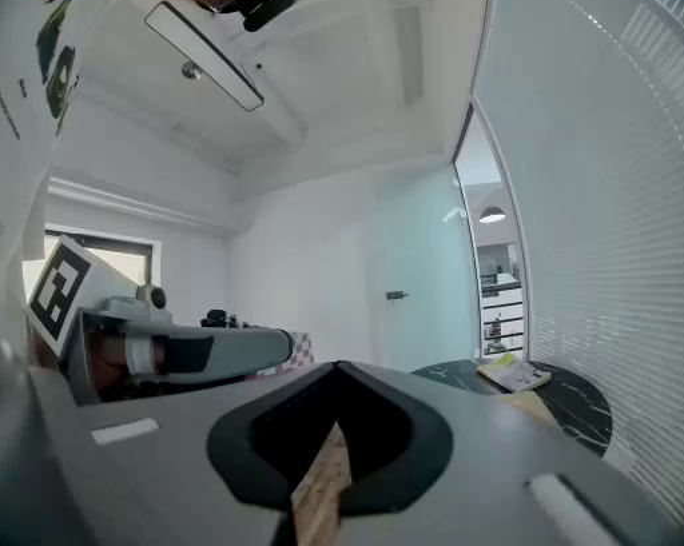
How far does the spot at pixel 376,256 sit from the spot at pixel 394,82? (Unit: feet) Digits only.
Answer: 6.9
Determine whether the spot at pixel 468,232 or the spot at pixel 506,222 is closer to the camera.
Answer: spot at pixel 468,232
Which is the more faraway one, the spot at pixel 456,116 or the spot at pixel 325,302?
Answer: spot at pixel 325,302
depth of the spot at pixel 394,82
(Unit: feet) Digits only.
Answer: 5.8
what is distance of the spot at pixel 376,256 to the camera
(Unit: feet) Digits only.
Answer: 6.8
